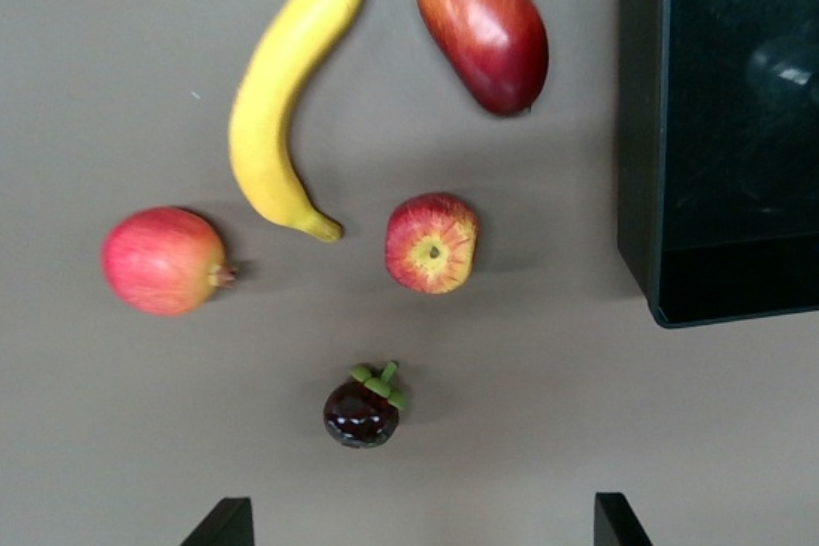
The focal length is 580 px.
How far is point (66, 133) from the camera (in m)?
0.42
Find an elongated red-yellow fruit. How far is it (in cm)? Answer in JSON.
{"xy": [481, 15], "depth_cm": 34.2}
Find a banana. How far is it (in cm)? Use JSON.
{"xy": [321, 8], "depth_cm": 35.7}
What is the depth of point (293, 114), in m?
0.41
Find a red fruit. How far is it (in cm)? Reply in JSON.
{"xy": [163, 257], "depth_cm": 39.2}
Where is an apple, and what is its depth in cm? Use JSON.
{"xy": [431, 230], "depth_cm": 38.9}
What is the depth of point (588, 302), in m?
0.48
